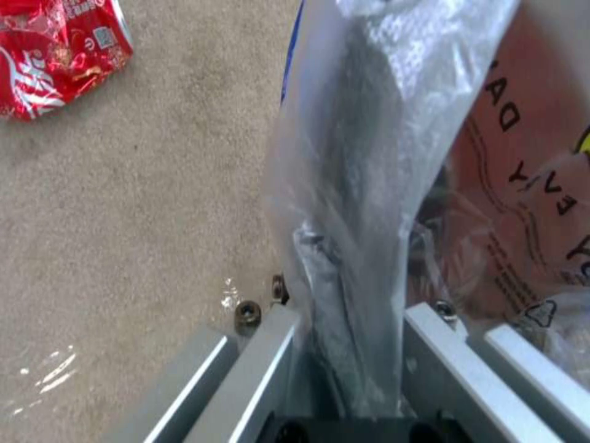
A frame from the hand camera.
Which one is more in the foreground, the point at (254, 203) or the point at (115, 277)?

point at (115, 277)

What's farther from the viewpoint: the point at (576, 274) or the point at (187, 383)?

point at (576, 274)

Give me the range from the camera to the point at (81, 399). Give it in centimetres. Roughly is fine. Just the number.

30

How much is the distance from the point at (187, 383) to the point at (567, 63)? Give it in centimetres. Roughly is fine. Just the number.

17

